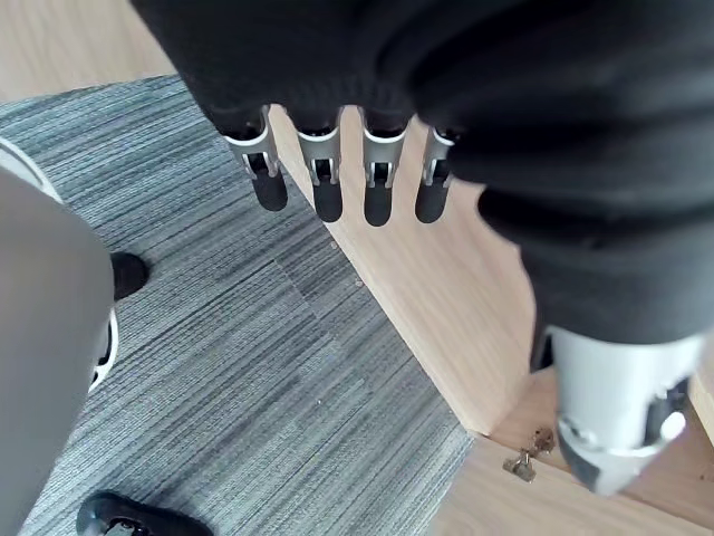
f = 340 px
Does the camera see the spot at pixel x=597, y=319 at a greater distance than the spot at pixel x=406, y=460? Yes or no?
no
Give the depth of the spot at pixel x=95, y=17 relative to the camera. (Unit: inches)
around 14.8 in
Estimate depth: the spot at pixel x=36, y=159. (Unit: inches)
around 18.8 in
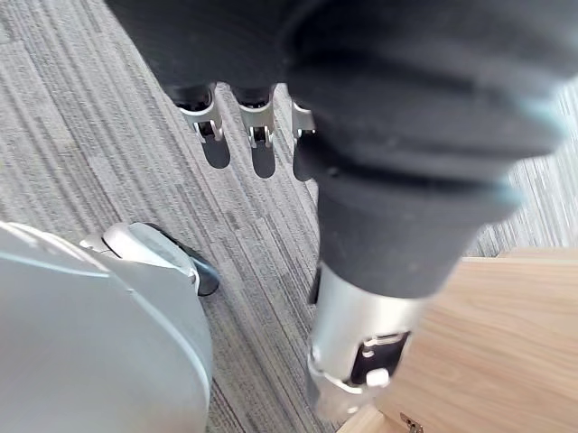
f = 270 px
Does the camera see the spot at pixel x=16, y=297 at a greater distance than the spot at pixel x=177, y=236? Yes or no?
no
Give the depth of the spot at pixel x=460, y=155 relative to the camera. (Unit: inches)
around 1.8 in
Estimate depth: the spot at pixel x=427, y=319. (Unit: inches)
around 19.9 in
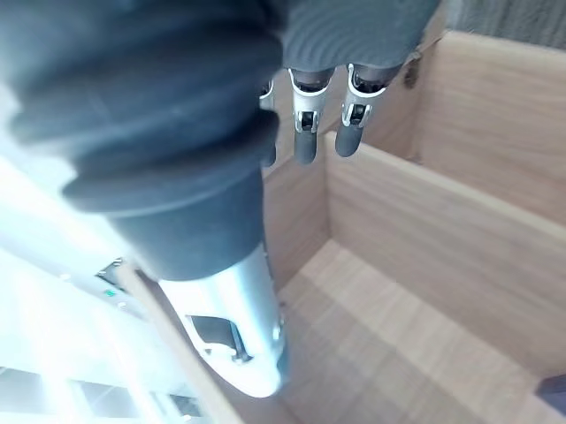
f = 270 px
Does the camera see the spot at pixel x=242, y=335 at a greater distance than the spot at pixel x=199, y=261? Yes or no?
yes
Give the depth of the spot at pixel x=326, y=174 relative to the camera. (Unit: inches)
around 20.1 in
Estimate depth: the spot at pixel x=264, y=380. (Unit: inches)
around 5.2 in
